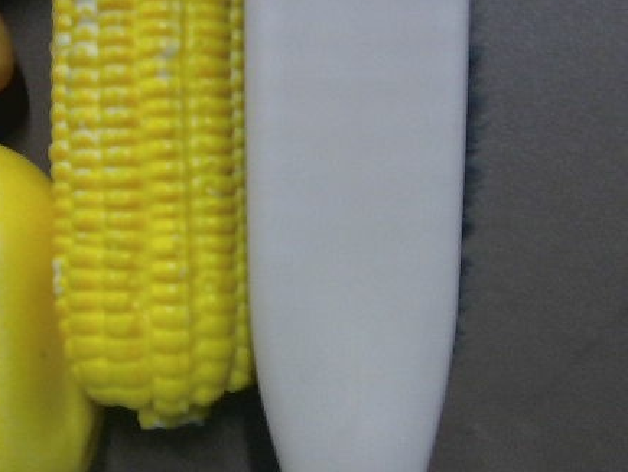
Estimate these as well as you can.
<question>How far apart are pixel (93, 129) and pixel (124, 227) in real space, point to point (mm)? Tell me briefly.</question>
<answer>20 mm</answer>
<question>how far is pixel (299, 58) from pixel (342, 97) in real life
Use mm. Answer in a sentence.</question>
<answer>I'd say 10 mm.</answer>
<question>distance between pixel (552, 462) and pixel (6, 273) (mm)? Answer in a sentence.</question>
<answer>It's about 139 mm.</answer>
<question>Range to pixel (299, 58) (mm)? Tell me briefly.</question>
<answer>Roughly 110 mm from the viewpoint.</answer>
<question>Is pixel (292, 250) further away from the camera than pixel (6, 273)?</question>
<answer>No.</answer>
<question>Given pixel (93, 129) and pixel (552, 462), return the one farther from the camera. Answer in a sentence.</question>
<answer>The farther one is pixel (552, 462).</answer>
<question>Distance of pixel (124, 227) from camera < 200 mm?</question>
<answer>Yes.</answer>
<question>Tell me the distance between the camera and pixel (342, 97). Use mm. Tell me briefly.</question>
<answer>Estimated at 110 mm.</answer>
